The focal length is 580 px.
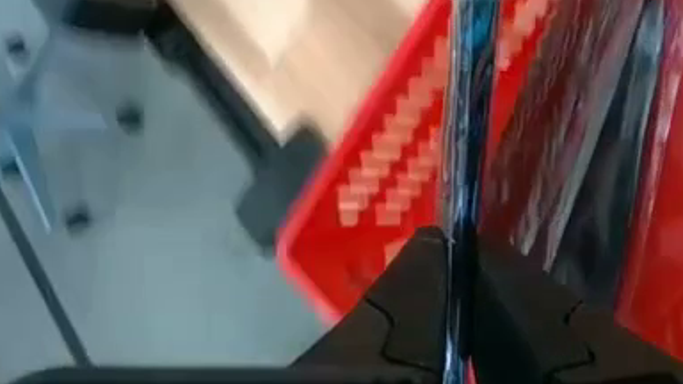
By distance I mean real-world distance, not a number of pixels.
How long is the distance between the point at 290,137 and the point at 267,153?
0.70 inches

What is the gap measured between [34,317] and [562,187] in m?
2.115

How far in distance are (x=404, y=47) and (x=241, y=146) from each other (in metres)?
0.135

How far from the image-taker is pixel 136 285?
1.676 m

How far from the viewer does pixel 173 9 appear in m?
0.295

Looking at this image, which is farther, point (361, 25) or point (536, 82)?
point (361, 25)

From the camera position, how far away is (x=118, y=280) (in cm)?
172.2

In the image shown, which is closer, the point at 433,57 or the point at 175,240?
the point at 433,57

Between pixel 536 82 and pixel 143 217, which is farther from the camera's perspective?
pixel 143 217

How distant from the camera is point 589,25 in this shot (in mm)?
166

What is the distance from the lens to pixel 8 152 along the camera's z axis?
6.161 feet

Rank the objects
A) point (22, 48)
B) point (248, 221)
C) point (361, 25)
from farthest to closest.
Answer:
point (22, 48) > point (248, 221) > point (361, 25)

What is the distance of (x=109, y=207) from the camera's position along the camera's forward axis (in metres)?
1.727

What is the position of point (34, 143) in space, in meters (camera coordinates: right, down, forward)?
(-0.909, -0.150, 1.808)

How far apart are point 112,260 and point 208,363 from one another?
0.448 m

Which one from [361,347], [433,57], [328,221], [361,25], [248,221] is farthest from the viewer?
[248,221]

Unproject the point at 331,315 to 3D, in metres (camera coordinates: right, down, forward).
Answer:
(-0.002, 0.037, 0.178)

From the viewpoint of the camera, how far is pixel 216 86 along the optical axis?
28.1 centimetres

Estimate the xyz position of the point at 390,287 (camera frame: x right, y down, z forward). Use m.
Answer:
(0.007, 0.013, 0.079)

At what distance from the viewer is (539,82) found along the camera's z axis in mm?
179

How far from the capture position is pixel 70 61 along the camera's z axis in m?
1.792

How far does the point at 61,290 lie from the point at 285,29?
186.9 cm
